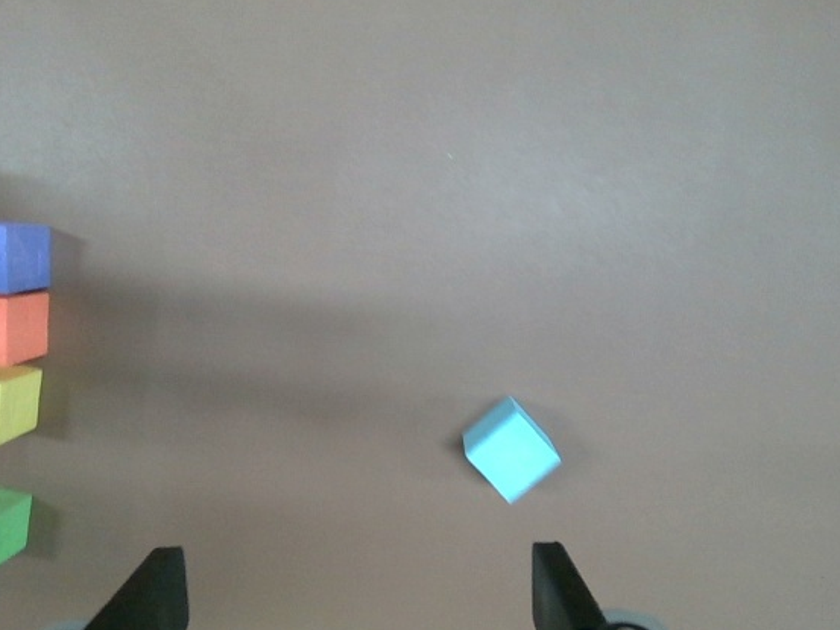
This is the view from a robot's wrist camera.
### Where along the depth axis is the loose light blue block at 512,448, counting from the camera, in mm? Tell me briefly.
Depth: 514 mm.

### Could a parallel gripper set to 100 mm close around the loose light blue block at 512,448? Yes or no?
yes

